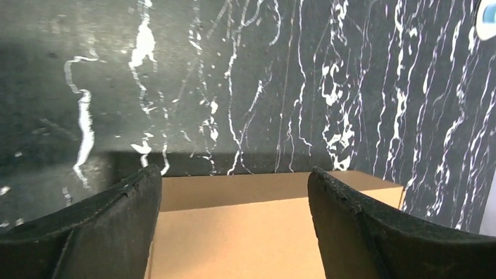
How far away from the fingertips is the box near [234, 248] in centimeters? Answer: 7.5 cm
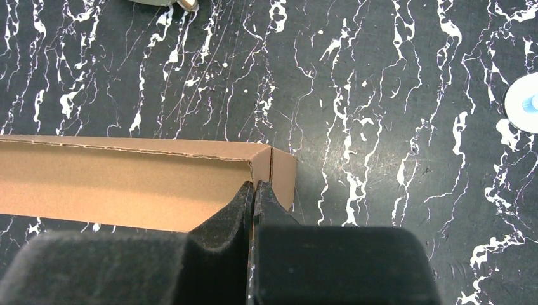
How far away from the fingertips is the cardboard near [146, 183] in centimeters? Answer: 8.9 cm
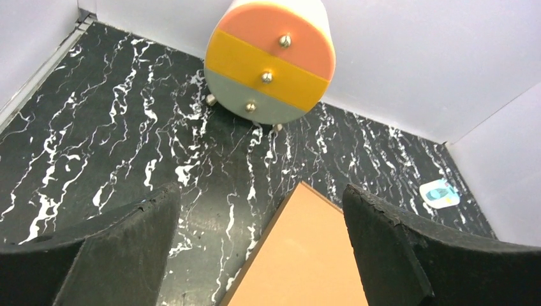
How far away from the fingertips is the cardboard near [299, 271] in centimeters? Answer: 27.4 cm
